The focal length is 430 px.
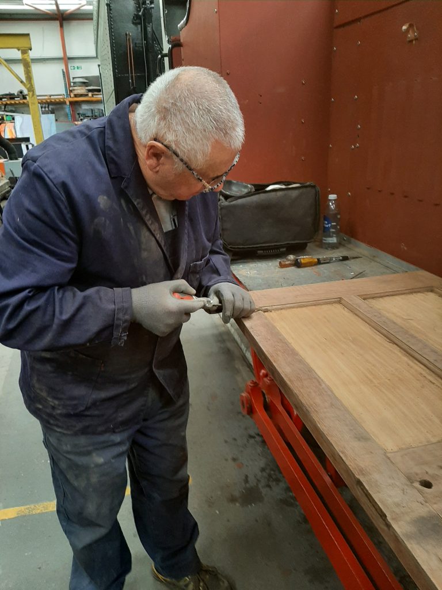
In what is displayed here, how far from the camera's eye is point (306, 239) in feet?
8.38

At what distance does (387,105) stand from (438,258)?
0.83 metres

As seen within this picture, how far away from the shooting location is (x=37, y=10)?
11.7 m

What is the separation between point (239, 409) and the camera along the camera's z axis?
2.61 m

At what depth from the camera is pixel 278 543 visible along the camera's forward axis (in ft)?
5.78

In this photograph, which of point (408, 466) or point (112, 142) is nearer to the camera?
point (408, 466)

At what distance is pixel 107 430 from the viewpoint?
1.21m

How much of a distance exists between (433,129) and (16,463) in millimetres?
2564

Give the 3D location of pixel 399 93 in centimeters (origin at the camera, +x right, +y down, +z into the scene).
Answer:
(85, -97, 207)

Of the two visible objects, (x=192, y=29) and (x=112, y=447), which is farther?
(x=192, y=29)

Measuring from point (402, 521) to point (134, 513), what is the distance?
1.08 m

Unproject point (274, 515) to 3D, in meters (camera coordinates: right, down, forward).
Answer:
(0.24, 0.97, 1.89)

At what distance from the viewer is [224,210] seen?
2.39 m

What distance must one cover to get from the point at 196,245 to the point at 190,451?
1410mm

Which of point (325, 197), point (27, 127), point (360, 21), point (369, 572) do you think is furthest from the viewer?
point (27, 127)

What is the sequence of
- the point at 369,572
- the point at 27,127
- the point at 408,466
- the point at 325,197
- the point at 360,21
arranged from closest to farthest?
the point at 408,466 < the point at 369,572 < the point at 360,21 < the point at 325,197 < the point at 27,127

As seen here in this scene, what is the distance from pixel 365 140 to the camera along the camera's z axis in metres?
2.38

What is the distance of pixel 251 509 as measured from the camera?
1.92 meters

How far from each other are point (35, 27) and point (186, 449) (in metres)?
14.2

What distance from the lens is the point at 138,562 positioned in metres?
1.71

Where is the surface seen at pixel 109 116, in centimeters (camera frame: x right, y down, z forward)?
(-28, -45, 108)

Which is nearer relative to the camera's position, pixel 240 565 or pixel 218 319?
pixel 240 565

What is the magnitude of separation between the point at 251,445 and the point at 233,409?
334 mm
